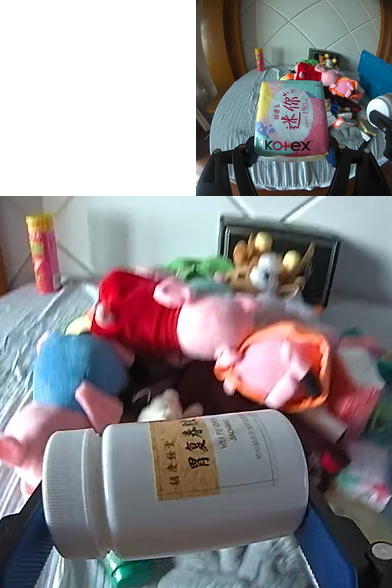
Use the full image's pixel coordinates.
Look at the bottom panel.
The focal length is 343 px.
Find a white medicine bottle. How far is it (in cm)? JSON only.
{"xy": [174, 488], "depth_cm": 8.4}
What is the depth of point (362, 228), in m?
0.73
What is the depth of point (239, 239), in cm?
68.1
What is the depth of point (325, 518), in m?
0.09
